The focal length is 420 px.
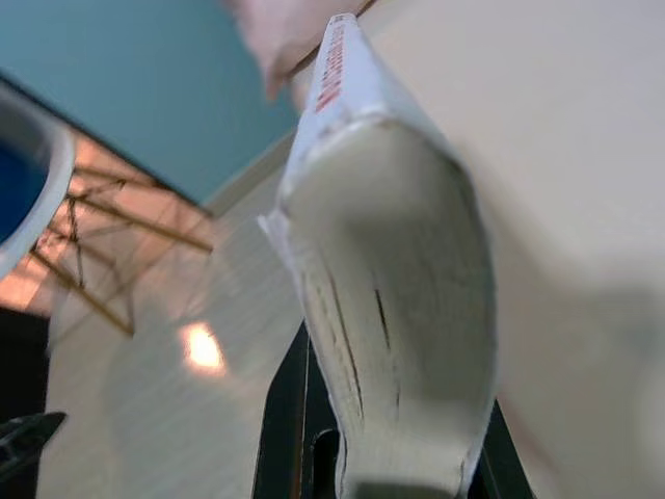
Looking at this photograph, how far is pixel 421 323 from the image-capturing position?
55 mm

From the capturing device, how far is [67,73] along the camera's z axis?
0.886 meters

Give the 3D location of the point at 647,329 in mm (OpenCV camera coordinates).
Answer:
(139, 38, 185)

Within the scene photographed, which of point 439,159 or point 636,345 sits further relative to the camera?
point 636,345

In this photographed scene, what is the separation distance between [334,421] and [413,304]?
0.083 ft

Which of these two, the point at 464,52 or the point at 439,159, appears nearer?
the point at 439,159

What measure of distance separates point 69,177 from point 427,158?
106.4cm

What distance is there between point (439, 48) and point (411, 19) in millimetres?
66

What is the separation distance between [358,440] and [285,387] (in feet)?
0.056

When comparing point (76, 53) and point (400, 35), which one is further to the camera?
point (76, 53)

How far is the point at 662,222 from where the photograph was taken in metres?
0.201

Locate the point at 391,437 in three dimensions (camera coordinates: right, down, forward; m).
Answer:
(0.008, 0.028, 0.060)

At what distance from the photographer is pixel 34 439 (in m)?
0.296

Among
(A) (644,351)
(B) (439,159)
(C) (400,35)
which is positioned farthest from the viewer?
(C) (400,35)

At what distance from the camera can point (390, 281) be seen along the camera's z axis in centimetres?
5.3

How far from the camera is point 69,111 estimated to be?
3.077 feet

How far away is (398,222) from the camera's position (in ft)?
0.165

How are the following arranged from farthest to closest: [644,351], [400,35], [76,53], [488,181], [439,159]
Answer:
[76,53] → [400,35] → [488,181] → [644,351] → [439,159]

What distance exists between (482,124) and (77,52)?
35.65 inches

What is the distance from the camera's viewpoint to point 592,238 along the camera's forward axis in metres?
0.216

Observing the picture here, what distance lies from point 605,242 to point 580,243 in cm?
1.1

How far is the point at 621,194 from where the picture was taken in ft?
0.716

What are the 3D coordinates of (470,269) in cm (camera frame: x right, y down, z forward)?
(1.7, 0.3, 5.2)
